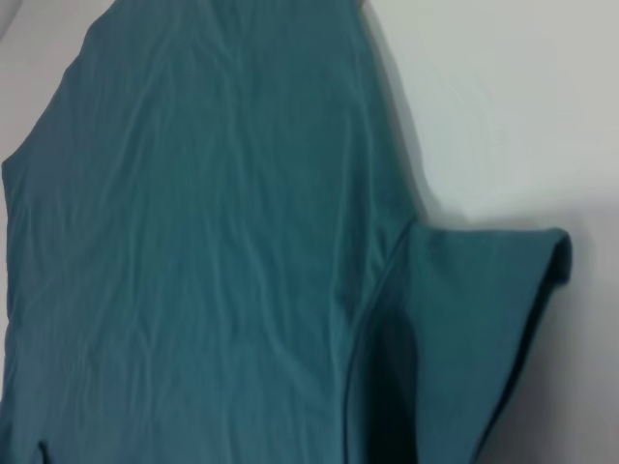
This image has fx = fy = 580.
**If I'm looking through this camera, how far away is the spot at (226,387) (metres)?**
The spot at (226,387) lies at roughly 0.348 m from the camera.

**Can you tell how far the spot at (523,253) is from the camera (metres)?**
The distance from the camera to the spot at (523,253) comes out to 0.236 m.

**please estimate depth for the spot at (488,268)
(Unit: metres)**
The spot at (488,268) appears at a camera distance of 0.247 m.

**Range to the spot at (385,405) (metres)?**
The depth of the spot at (385,405) is 0.266 m.

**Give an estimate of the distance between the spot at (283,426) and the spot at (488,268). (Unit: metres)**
Straight-line distance, the spot at (283,426) to the spot at (488,268): 0.138 m.

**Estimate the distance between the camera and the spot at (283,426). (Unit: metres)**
Looking through the camera, the spot at (283,426) is about 0.306 m away.

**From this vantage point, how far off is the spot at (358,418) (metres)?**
Looking through the camera, the spot at (358,418) is about 0.271 m away.

